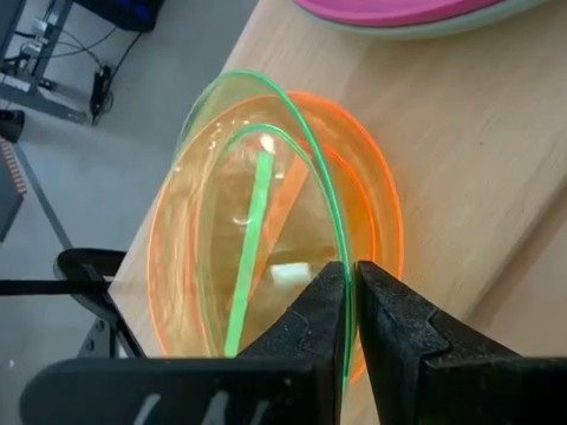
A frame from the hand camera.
the neon-green translucent plate at (245, 201) compared to the orange plate at (378, 201), nearer: orange plate
lens-to-spot at (522, 85) distance (cm): 13
the spot at (269, 282) depth value (cm): 18
